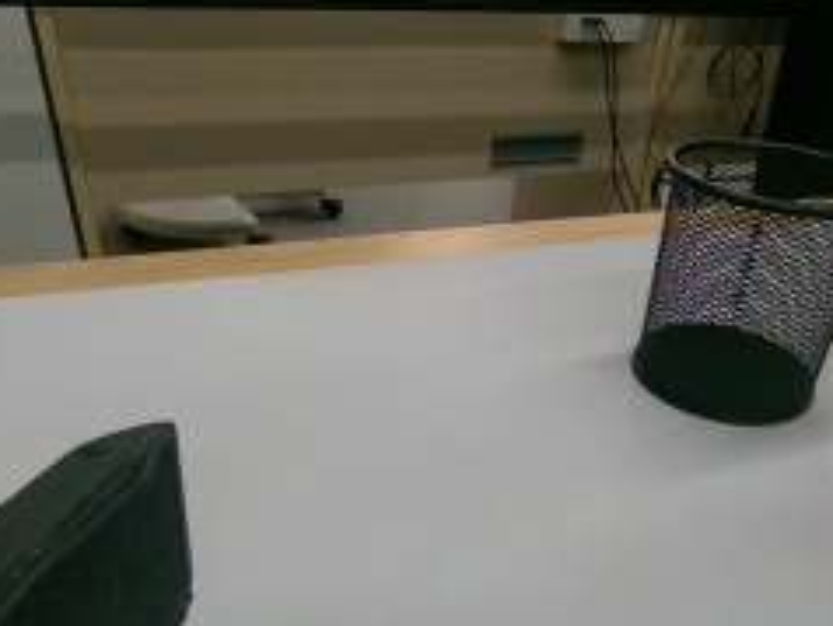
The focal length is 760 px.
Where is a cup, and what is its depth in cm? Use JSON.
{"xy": [747, 281], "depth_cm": 29.5}
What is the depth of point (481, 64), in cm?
145.2
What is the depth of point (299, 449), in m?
0.296
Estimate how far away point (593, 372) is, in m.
0.357
